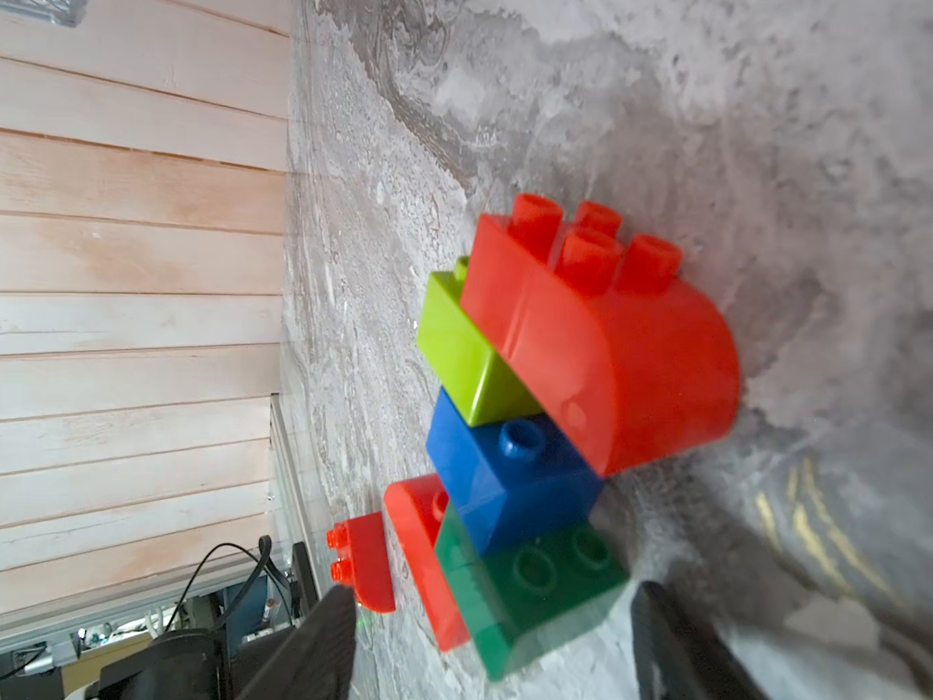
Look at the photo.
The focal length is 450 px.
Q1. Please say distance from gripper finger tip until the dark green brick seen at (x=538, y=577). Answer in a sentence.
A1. The separation between the fingertips and the dark green brick seen at (x=538, y=577) measures 11 millimetres.

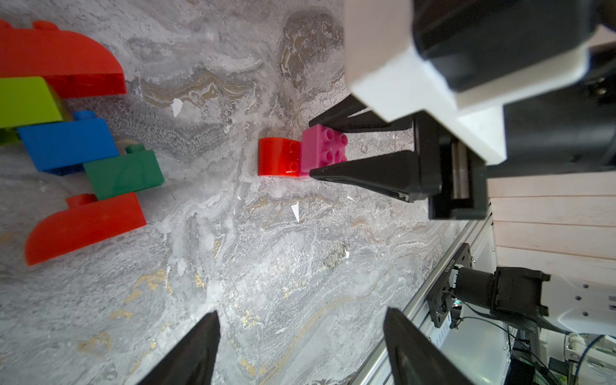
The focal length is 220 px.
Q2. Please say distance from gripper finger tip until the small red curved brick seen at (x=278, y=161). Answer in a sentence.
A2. The separation between the fingertips and the small red curved brick seen at (x=278, y=161) measures 120 millimetres.

